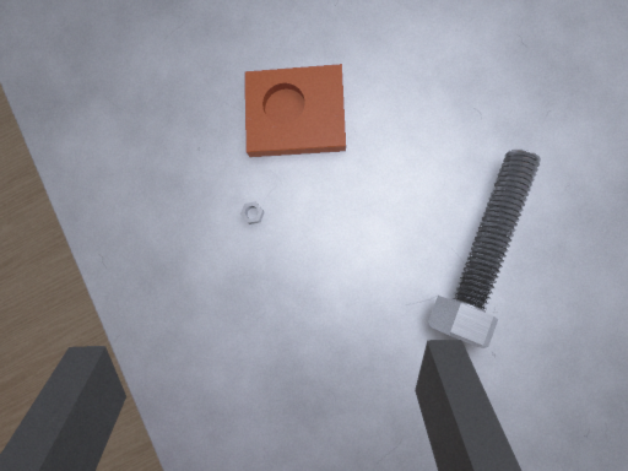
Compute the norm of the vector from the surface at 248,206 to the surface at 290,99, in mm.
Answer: 78
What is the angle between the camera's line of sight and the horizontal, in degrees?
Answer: 82
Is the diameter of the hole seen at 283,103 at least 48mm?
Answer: no
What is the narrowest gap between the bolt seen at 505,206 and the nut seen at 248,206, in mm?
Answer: 118
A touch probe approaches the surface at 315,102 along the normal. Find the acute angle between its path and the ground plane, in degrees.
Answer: 90
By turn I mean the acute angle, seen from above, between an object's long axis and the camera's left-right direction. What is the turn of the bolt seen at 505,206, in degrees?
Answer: 68
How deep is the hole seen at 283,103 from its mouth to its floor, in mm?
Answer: 8
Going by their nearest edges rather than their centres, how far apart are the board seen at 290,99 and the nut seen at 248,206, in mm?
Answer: 32
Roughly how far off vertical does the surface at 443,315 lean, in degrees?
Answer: 30
